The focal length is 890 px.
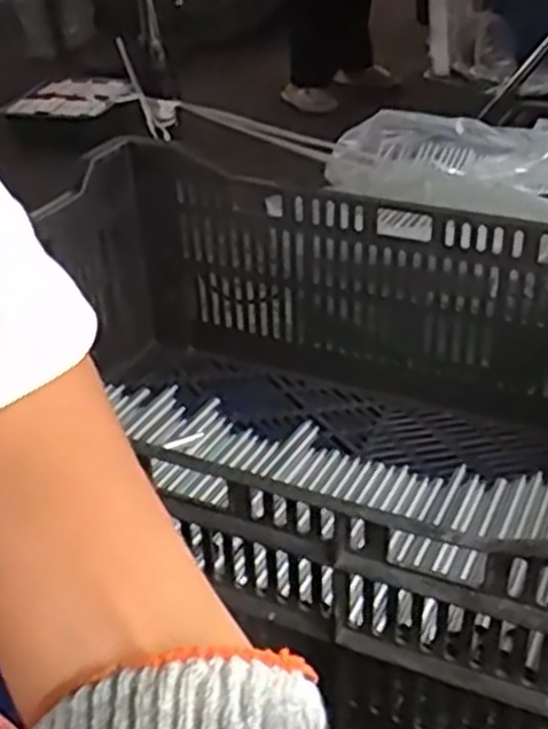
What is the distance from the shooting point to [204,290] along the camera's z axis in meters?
0.931

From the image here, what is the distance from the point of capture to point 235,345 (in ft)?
3.107

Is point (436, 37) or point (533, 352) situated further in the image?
point (436, 37)

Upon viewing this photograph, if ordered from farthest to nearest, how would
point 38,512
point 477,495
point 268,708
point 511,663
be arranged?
point 477,495
point 511,663
point 38,512
point 268,708

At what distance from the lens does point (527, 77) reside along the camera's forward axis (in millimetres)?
1574

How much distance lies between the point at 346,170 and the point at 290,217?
1.274ft

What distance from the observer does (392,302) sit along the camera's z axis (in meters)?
0.850

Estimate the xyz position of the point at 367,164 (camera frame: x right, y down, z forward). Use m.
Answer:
(0.127, -0.271, 1.201)

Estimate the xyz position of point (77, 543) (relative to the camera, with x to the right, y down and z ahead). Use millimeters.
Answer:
(-51, 46, 231)

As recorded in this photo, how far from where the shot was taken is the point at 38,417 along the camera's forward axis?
272 millimetres

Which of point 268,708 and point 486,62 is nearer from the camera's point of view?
point 268,708

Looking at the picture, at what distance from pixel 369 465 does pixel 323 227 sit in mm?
260

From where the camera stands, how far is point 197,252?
2.994 feet

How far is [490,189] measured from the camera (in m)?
1.090

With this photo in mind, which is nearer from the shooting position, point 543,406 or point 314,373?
point 543,406

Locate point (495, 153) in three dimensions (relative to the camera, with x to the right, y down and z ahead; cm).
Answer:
(32.1, -30.6, 127.5)

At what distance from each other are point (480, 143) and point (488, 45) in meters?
0.404

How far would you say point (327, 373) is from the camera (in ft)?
3.007

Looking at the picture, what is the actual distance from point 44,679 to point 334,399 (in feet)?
2.267

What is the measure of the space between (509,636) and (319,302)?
45.4 centimetres

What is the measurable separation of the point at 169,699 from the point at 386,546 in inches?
11.37

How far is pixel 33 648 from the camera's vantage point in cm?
22.3

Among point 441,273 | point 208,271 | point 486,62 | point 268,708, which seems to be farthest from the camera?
point 486,62
